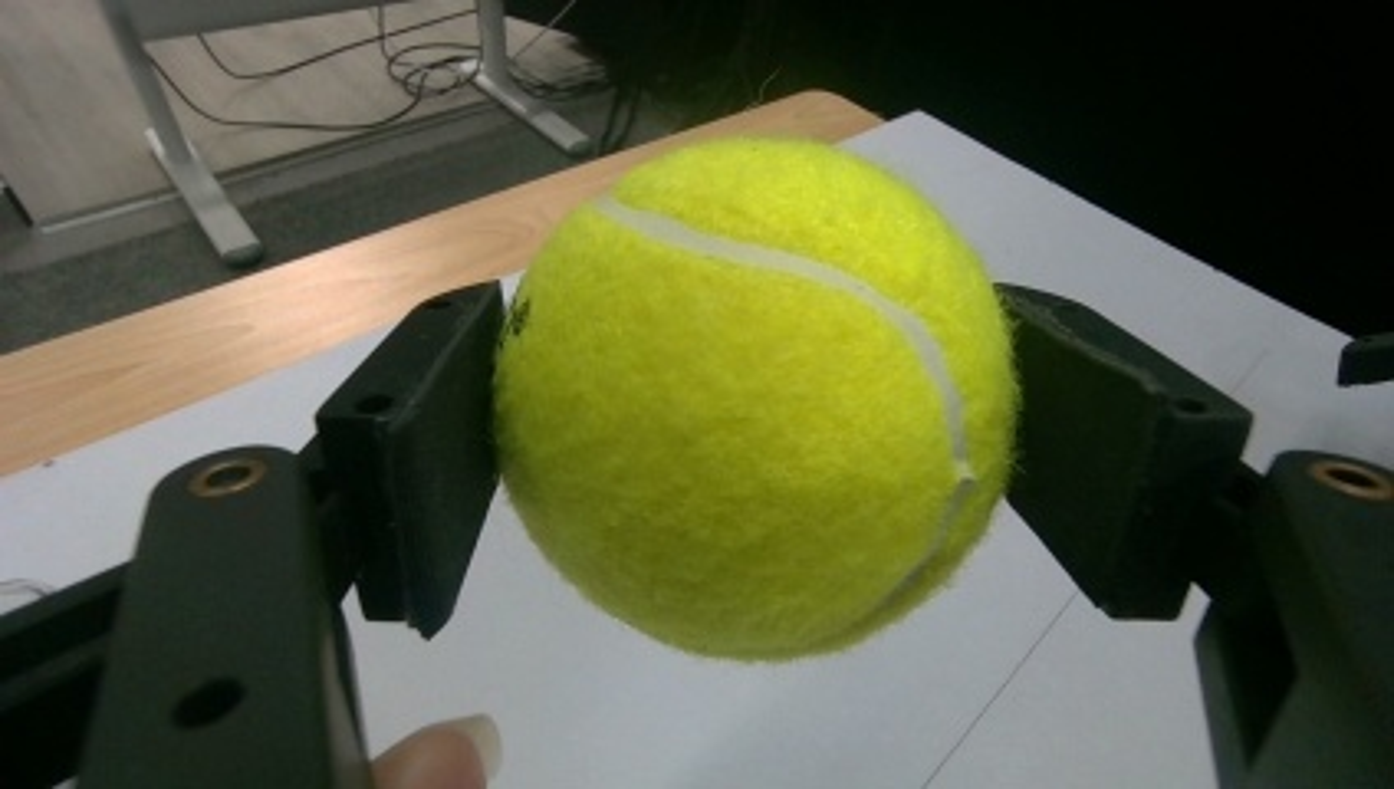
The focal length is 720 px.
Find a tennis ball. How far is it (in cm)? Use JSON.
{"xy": [757, 386], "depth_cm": 5.9}
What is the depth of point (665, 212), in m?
0.065
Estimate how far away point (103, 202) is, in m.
1.439
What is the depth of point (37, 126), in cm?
158.8
